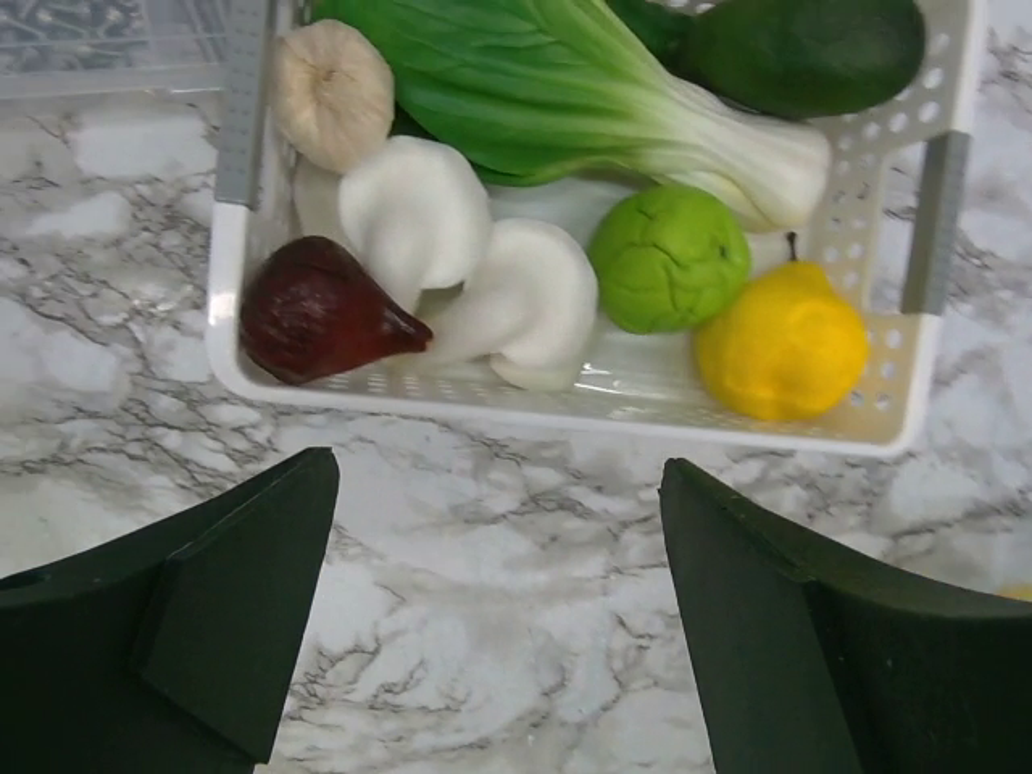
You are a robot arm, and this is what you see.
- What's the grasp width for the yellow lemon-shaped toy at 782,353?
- around 7.1 centimeters
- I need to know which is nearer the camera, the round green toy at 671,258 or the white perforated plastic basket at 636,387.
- the round green toy
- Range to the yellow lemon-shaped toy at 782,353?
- around 28.1 centimeters
